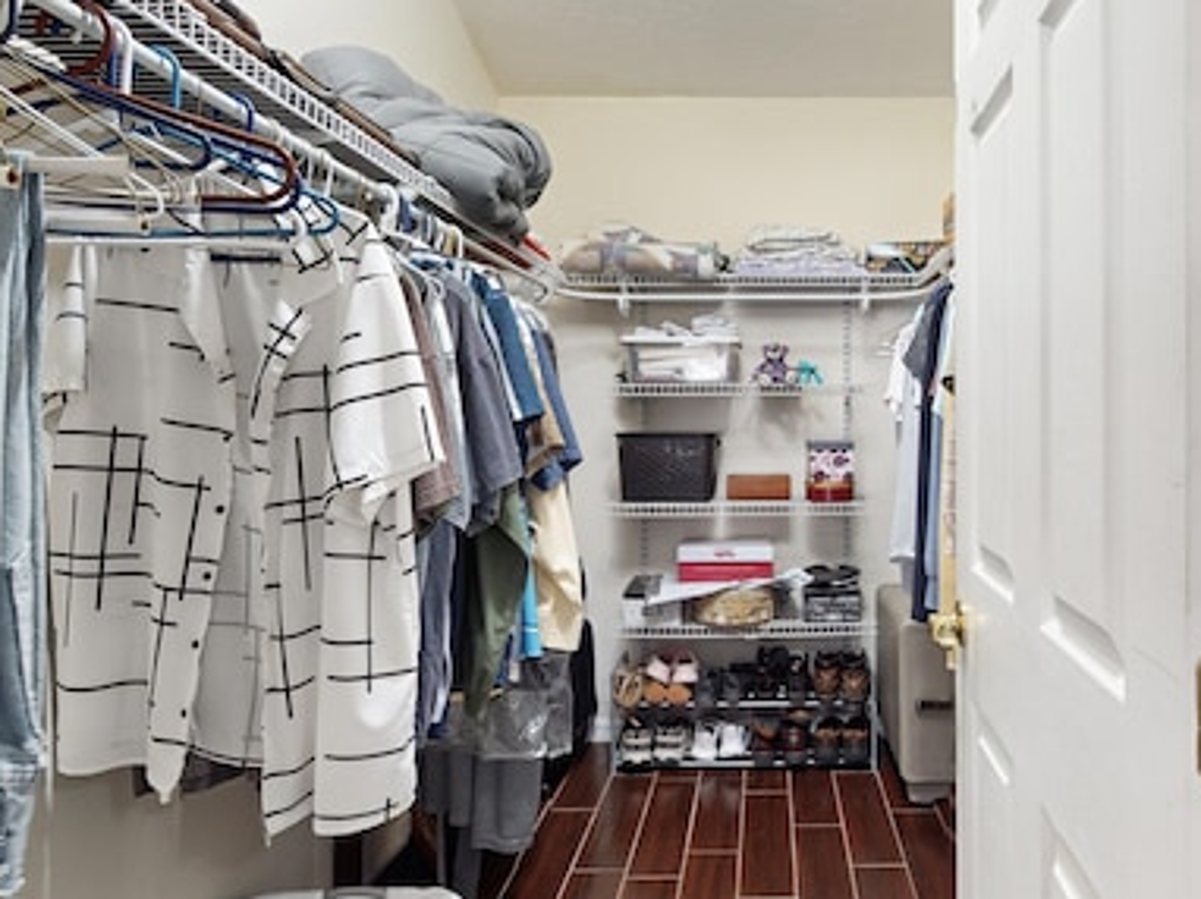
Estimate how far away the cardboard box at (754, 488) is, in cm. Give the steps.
Edge pixels: (725, 486), (791, 486)
Physical size ≈ 25.5 cm
Apparent size = 791 - 725 = 66 px
Focal length ≈ 850 px
Depth = focal length * physical size / apparent size = 850 * 25.5 / 66 = 328.4 cm
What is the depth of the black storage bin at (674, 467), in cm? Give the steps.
Edge pixels: (617, 467), (717, 467)
Physical size ≈ 37.4 cm
Apparent size = 717 - 617 = 100 px
Depth = focal length * physical size / apparent size = 850 * 37.4 / 100 = 317.9 cm
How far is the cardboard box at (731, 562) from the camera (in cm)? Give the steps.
Edge pixels: (675, 562), (775, 561)
Physical size ≈ 37.4 cm
Apparent size = sqrt((775 - 675)^2 + (562 - 561)^2) = 100 px
Depth = focal length * physical size / apparent size = 850 * 37.4 / 100 = 317.9 cm
